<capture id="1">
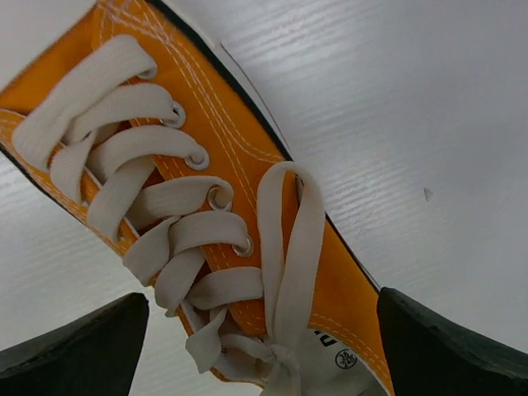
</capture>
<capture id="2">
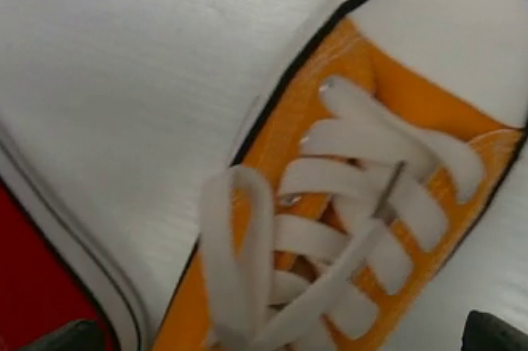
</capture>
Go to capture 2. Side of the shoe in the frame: right.
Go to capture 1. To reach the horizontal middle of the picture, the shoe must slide right.
